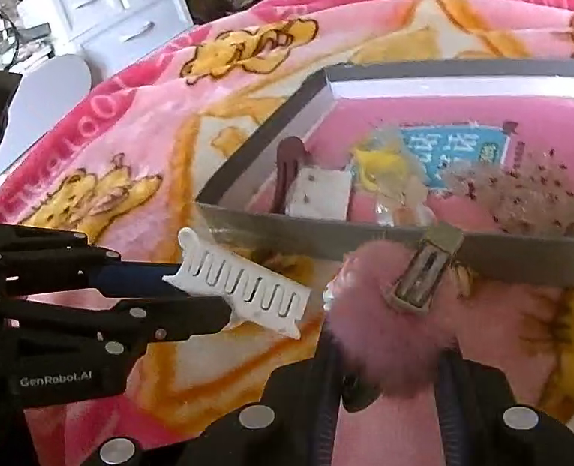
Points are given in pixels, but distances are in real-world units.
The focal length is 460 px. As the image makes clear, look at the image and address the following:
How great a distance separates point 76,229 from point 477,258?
0.369 m

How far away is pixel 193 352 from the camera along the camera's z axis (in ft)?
0.915

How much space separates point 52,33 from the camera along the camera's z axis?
1.301 meters

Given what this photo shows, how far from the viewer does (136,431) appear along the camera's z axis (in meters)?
0.245

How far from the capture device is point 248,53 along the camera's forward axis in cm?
69.3

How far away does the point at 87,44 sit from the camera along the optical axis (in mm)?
1361

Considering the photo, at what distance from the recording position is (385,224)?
274 millimetres

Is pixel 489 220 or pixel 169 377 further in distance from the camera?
pixel 169 377

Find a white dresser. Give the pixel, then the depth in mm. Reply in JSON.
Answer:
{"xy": [114, 1], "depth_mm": 1403}

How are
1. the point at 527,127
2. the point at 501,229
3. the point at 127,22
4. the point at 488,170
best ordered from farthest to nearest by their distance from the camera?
the point at 127,22
the point at 527,127
the point at 488,170
the point at 501,229

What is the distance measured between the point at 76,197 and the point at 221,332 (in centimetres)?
34.6

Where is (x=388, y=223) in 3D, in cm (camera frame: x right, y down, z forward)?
(6.1, -0.6, 27.2)

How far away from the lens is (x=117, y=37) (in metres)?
1.444

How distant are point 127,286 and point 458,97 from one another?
1.108 ft

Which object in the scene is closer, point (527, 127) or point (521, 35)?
point (527, 127)

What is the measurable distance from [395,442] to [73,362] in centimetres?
13.9

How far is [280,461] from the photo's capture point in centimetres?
7.3

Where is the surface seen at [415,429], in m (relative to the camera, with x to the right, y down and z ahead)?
(0.055, 0.090, 0.191)

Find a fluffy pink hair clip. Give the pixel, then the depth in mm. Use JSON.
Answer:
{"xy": [399, 323], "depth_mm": 115}
